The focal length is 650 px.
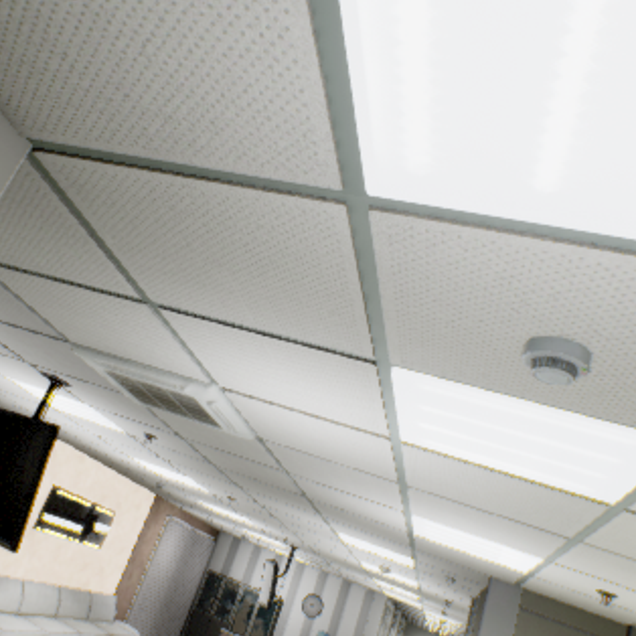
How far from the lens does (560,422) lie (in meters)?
2.33

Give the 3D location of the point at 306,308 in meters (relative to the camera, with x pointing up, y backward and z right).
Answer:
(0.03, -2.17, -0.05)

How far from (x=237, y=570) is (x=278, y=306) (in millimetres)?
17934

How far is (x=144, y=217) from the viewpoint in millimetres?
1942

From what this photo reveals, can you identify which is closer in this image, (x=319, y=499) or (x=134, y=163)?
(x=134, y=163)

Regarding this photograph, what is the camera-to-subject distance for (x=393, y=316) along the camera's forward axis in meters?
2.00

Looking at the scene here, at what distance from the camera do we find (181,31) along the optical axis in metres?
1.18

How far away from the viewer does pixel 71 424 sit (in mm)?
7774

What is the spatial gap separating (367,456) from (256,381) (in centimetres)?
99

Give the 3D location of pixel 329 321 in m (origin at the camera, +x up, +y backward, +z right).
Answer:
(-0.01, -2.20, 0.03)

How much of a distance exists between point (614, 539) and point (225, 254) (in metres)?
2.76

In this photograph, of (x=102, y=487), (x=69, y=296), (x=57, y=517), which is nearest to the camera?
(x=69, y=296)

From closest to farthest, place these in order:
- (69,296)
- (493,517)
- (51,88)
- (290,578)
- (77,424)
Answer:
(51,88) → (69,296) → (493,517) → (77,424) → (290,578)

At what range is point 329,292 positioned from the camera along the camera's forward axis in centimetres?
200

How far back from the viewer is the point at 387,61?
1103 mm

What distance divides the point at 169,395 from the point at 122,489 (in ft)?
32.8

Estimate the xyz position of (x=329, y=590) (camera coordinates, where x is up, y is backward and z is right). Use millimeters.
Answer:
(-7404, -17972, 215)

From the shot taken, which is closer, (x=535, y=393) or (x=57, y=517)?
(x=535, y=393)

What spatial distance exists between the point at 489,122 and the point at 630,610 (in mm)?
5548

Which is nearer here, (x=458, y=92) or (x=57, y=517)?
(x=458, y=92)

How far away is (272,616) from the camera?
56.9 feet

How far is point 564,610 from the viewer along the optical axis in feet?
21.1

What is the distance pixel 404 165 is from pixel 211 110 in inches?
16.8
